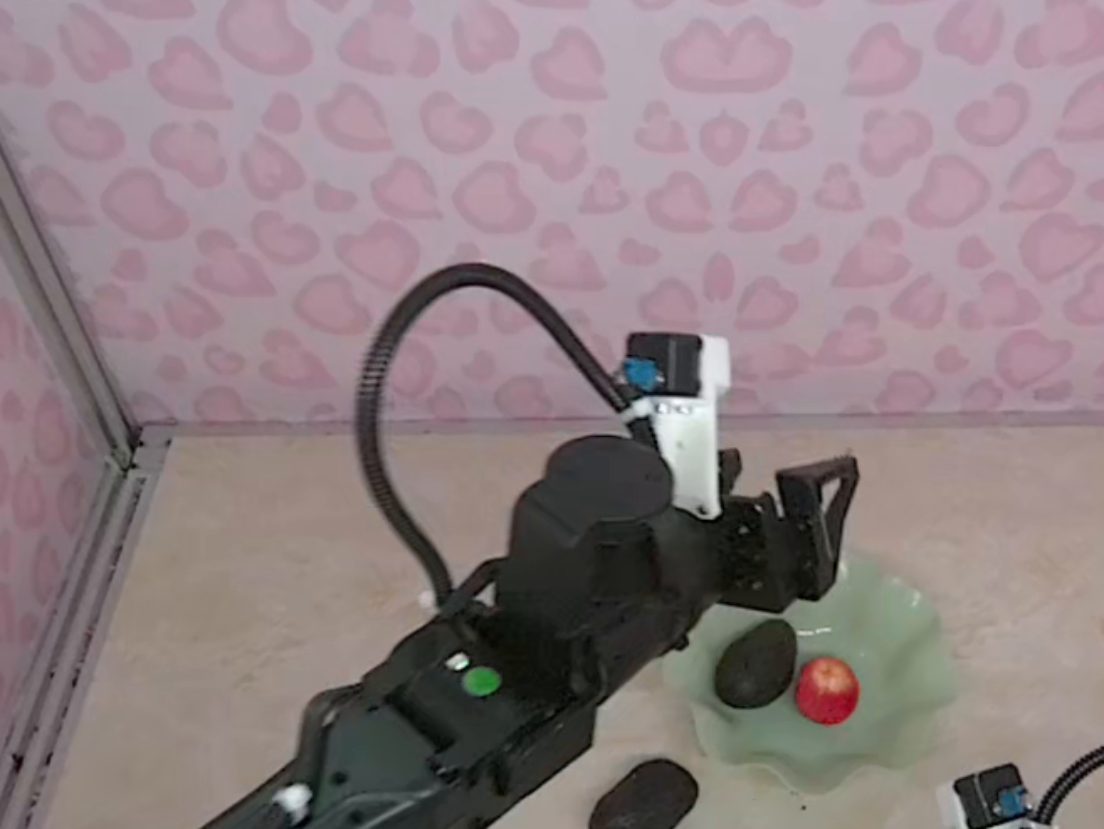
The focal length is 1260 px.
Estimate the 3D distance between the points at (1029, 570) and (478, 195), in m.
0.59
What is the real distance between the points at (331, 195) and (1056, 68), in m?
0.60
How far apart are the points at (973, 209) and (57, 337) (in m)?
0.83
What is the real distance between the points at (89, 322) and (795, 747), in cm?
75.2
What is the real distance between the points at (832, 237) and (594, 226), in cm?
21.1
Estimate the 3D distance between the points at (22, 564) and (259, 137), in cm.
43.2
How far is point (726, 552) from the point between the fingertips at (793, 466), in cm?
10.8
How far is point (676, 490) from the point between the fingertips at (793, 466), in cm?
19.8
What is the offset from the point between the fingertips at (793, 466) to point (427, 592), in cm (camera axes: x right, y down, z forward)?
-18.5, 6.6, -13.5
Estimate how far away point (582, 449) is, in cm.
55.1
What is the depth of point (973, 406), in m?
1.26
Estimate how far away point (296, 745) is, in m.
0.50
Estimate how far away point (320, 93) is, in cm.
100.4
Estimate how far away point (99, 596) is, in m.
1.14
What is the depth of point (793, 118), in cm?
102.5
